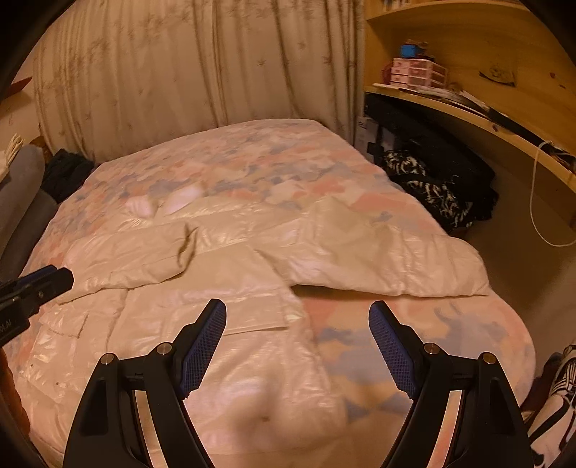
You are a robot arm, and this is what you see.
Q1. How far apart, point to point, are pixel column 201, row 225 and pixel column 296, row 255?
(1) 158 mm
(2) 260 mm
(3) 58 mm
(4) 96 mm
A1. 2

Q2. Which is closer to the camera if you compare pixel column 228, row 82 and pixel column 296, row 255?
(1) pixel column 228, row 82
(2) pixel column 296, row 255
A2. 2

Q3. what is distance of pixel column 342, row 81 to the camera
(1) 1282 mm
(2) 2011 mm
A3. 1

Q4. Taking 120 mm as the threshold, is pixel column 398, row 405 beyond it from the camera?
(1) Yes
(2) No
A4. 1

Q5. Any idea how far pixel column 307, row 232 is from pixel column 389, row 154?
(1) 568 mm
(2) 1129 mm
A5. 2

